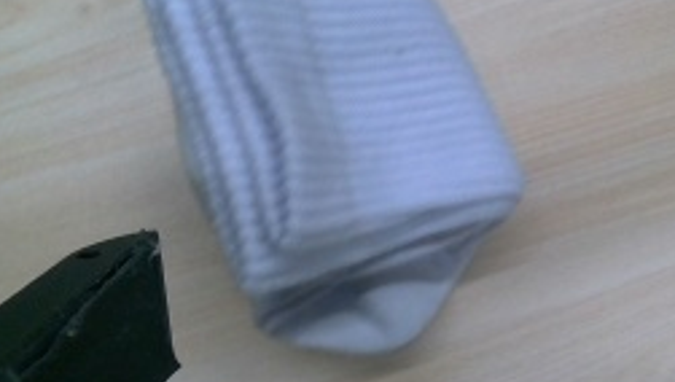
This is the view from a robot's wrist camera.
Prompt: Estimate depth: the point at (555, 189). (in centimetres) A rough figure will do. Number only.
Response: 17

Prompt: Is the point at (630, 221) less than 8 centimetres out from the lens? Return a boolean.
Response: False

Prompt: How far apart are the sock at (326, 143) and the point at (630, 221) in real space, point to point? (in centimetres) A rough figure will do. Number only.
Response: 10

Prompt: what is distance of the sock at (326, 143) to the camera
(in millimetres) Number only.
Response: 125

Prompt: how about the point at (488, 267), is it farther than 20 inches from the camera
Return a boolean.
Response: False

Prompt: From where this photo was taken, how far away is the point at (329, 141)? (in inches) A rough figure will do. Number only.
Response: 5

